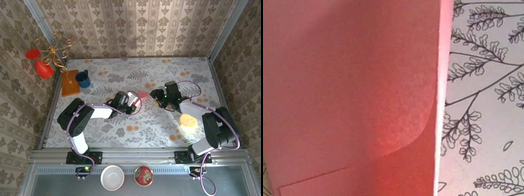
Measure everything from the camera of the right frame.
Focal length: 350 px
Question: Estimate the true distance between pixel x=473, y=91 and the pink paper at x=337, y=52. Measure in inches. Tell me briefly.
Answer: Just about 1.9 inches.

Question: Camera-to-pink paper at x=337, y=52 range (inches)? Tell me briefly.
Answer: Its depth is about 4.8 inches.

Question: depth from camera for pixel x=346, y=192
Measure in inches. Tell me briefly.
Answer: 4.1 inches from the camera.

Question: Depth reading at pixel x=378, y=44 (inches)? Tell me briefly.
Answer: About 4.9 inches.

